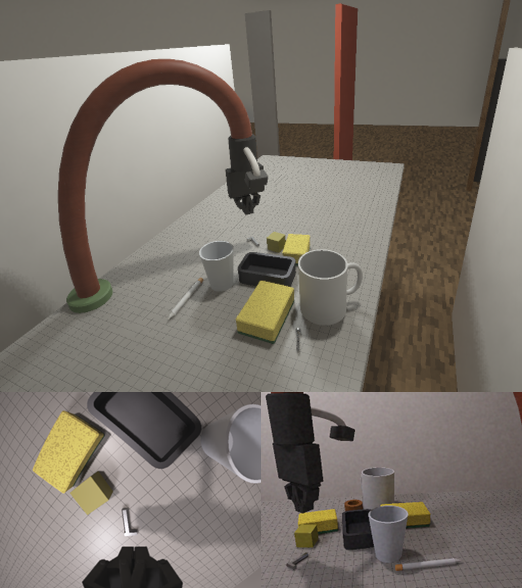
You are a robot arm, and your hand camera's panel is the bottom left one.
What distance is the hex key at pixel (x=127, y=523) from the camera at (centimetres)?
23.3

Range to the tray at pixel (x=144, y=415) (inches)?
7.7

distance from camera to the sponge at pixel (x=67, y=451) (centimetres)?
18.1

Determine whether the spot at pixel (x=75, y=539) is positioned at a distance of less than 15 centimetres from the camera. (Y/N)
N.

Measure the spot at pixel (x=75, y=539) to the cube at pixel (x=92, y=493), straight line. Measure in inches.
4.3

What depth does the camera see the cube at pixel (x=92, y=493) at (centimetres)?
19.4

